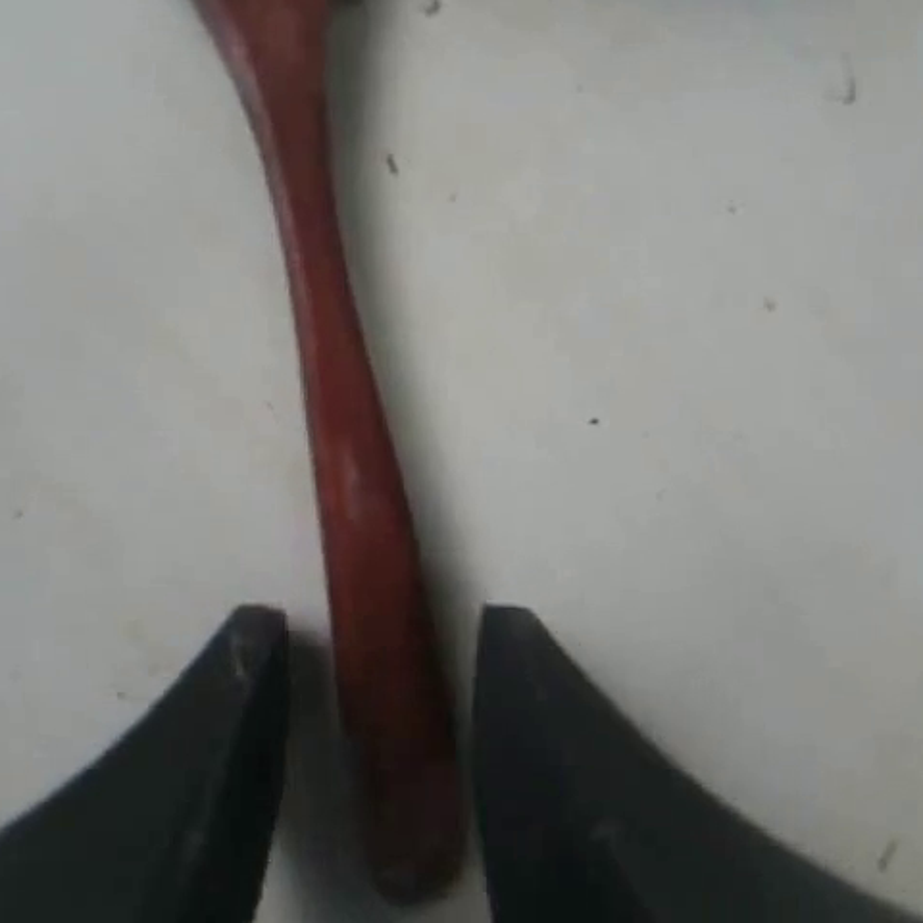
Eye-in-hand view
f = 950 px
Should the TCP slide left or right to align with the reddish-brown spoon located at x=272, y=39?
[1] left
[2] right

1

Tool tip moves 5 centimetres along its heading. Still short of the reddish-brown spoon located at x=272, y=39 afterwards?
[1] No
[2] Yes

1

